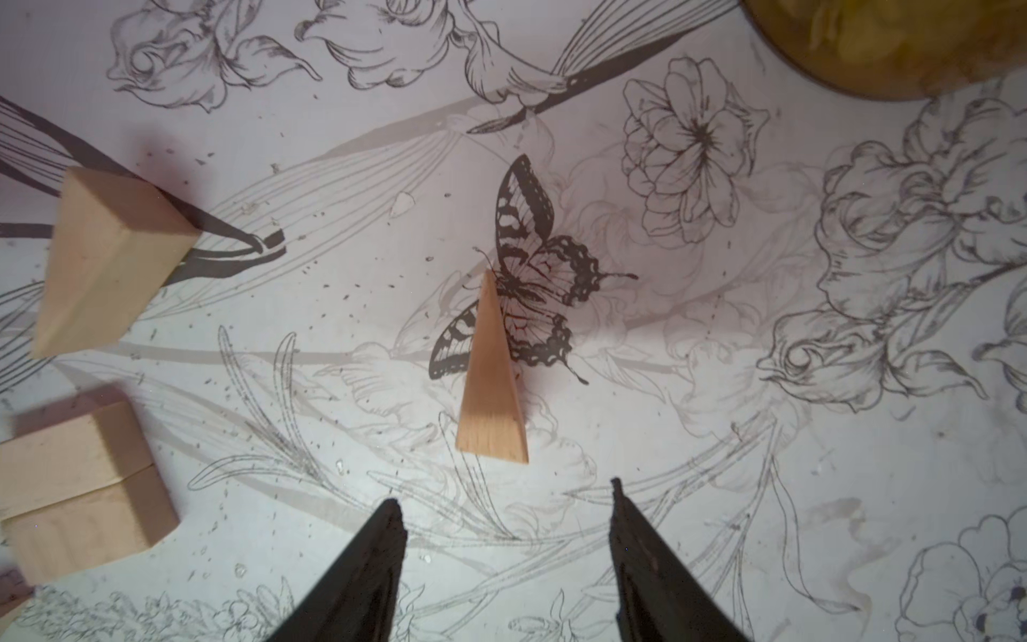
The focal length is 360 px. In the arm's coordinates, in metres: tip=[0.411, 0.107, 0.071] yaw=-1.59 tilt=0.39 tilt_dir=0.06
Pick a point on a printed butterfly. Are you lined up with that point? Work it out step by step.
Printed butterfly: at (547, 275)
Going straight down, the gripper lands at: (511, 462)
Error right in the picture ≈ 0.014 m
Error up in the picture ≈ 0.061 m
Picture right, in the arm's axes = (cos(yaw), sin(yaw)) = (cos(-1.59), sin(-1.59)) = (-0.019, -1.000)
Picture up, in the arm's axes = (-sin(yaw), cos(yaw)) = (1.000, -0.019)
Move = error right * picture right + error up * picture up = 0.014 * (-0.019, -1.000) + 0.061 * (1.000, -0.019) = (0.061, -0.015) m
New position = tip + move = (0.411, 0.107) + (0.061, -0.015) = (0.472, 0.092) m
Distance to move = sqrt(0.061^2 + (-0.015)^2) = 0.063 m
Lined up (within 0.02 m)? 0.063 >= 0.02, so no
